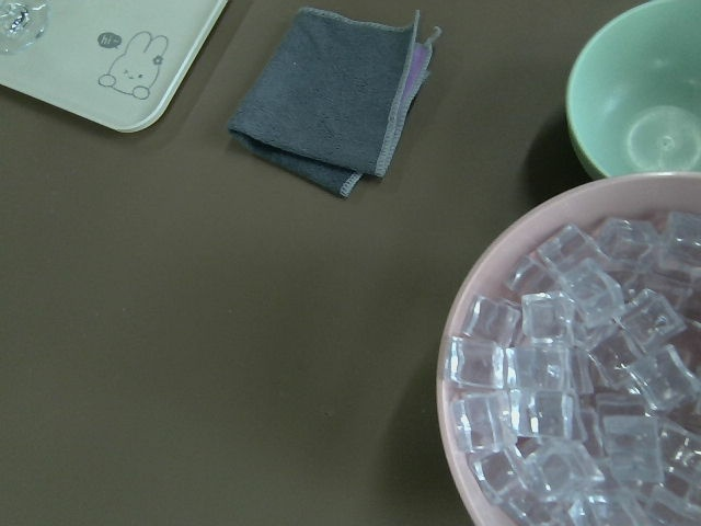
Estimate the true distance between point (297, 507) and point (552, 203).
239 mm

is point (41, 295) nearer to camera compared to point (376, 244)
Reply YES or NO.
NO

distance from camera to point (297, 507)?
320 mm

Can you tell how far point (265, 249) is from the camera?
374 mm

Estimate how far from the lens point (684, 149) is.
316 mm

